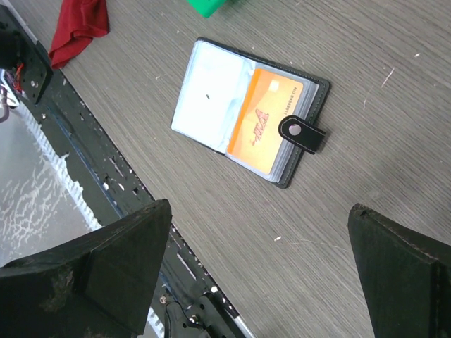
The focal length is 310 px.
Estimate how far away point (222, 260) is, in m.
0.329
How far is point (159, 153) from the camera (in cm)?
36.6
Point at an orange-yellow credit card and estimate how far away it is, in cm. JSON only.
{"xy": [275, 91], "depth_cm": 27.0}
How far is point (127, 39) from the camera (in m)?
0.382
